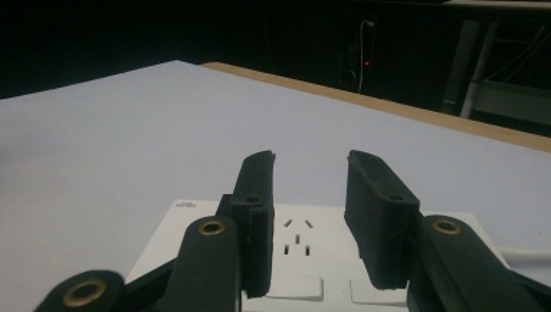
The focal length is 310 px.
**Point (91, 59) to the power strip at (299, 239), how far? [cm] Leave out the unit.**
83.5

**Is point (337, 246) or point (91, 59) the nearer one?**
point (337, 246)

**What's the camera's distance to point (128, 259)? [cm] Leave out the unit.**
21.7

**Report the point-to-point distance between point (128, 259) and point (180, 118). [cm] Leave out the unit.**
24.7

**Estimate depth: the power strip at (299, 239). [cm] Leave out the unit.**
19.9

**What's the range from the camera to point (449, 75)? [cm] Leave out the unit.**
175.7

